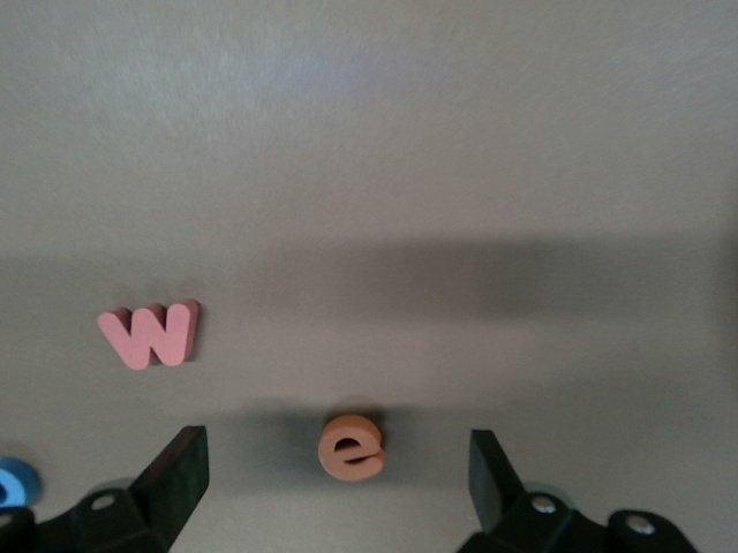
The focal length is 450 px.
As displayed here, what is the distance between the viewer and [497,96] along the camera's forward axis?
152mm

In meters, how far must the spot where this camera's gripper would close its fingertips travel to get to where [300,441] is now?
0.029

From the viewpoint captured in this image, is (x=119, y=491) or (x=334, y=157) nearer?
(x=334, y=157)

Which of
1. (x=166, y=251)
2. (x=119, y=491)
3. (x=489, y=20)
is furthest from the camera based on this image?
(x=119, y=491)

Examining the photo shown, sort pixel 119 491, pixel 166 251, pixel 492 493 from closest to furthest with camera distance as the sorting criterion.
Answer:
pixel 492 493 → pixel 166 251 → pixel 119 491

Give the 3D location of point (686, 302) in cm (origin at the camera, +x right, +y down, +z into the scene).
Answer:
(11.8, 0.9, 16.5)

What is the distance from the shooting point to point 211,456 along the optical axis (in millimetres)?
188

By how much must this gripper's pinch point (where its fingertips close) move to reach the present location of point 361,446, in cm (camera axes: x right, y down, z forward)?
(0.7, 0.7, 1.2)

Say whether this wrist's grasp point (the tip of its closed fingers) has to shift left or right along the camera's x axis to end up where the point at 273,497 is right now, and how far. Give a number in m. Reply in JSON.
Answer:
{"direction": "left", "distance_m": 0.031}

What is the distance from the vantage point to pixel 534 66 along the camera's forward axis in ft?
0.491

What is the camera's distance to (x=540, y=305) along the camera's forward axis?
16.8 centimetres

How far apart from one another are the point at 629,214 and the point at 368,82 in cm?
10.4

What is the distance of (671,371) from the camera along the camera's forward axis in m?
0.172

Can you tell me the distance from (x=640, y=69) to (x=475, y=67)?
0.055 meters

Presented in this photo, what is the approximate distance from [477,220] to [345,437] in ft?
0.319

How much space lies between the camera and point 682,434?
0.177m

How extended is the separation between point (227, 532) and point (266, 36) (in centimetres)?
20.2

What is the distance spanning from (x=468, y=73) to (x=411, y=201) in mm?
47

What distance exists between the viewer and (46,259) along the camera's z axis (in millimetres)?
171

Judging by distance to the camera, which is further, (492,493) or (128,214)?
(128,214)

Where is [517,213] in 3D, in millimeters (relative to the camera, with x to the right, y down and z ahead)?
(52, -23, 161)

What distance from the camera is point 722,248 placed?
161 mm

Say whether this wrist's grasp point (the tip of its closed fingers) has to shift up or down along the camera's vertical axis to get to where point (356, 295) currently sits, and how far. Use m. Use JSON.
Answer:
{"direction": "up", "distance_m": 0.053}

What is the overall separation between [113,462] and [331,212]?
14.4 cm

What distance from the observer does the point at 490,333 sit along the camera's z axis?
171 mm

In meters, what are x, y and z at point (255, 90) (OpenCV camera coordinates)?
(-0.041, -0.065, 0.155)

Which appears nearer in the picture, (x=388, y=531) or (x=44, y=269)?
(x=44, y=269)
